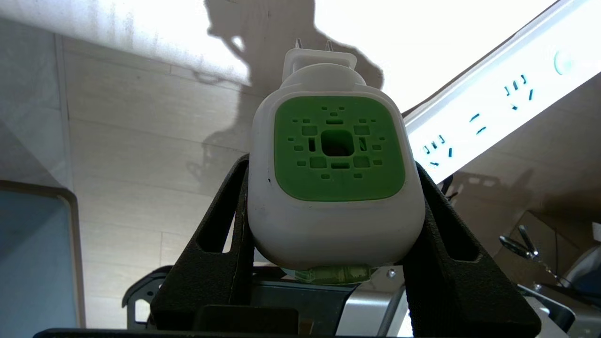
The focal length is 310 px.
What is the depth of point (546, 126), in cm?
105.0
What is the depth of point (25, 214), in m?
0.866
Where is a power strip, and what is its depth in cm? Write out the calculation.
Position in the image: (493, 111)
Opposite edges: (490, 53), (533, 117)
Size in pixels = sqrt((533 - 490)^2 + (117 - 53)^2) = 77 px
Real size: about 5.5 cm
Distance = focal length * real size / size in pixels = 310 * 5.5 / 77 = 22.1 cm
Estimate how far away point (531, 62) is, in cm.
20.7
